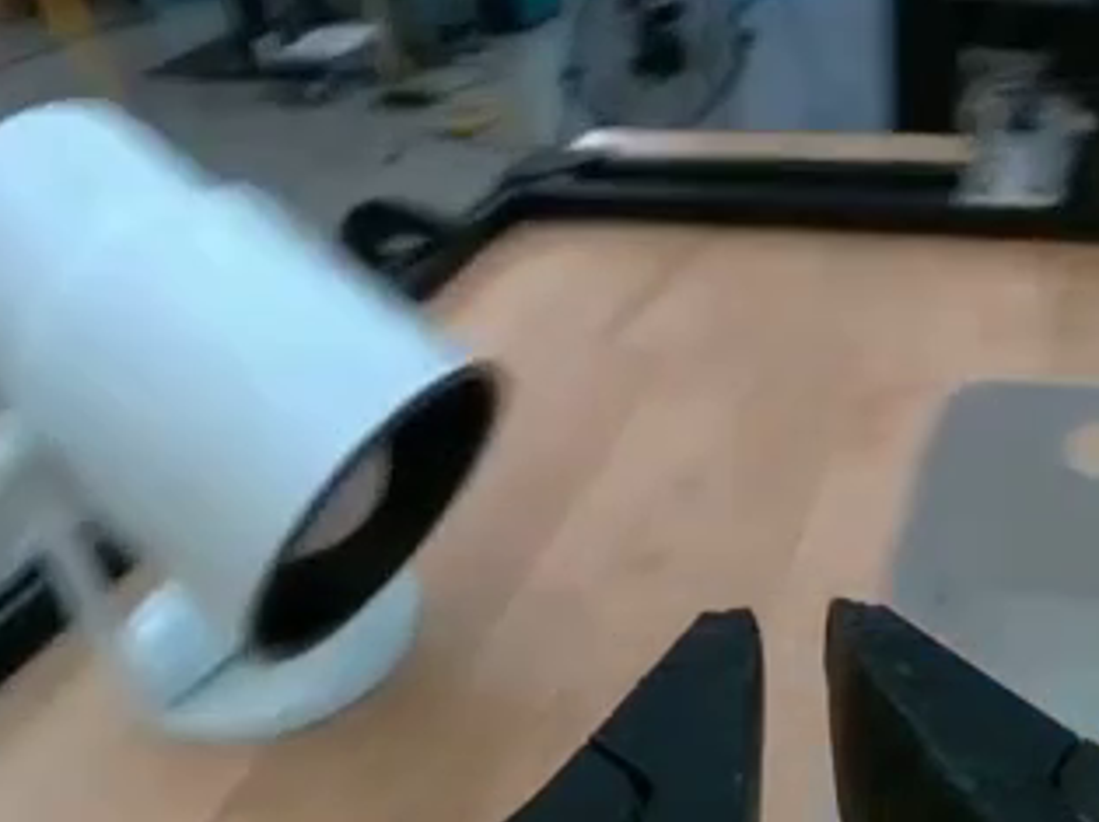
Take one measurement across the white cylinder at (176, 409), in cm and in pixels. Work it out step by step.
Real size ≈ 11.3 cm
Edge pixels: (39, 514), (359, 270)
Apparent size = sqrt((359 - 39)^2 + (514 - 270)^2) = 402 px
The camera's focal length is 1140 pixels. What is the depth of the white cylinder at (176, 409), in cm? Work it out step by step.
Depth = focal length * real size / apparent size = 1140 * 11.3 / 402 = 32.0 cm
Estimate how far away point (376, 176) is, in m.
3.228
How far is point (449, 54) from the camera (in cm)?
437.3
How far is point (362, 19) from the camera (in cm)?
426.9
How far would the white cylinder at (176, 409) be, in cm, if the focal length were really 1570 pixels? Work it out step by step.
Depth = focal length * real size / apparent size = 1570 * 11.3 / 402 = 44.1 cm
